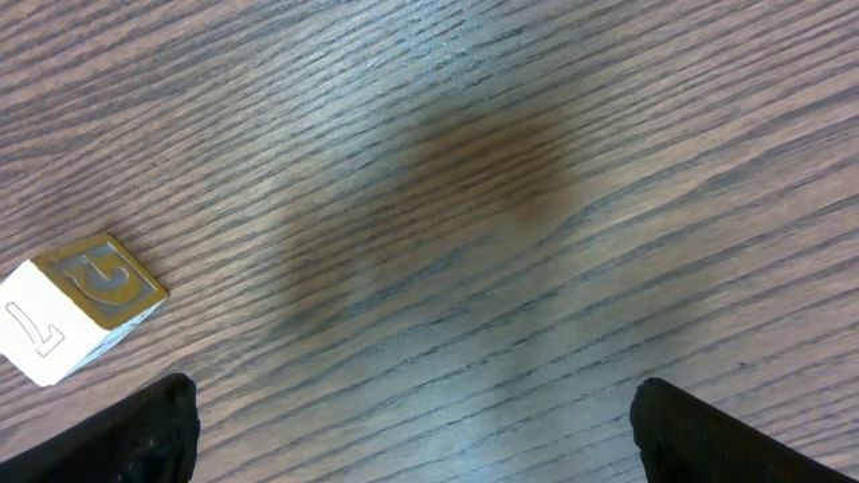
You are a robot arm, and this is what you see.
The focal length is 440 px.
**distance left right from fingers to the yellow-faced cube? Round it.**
4 inches to the left

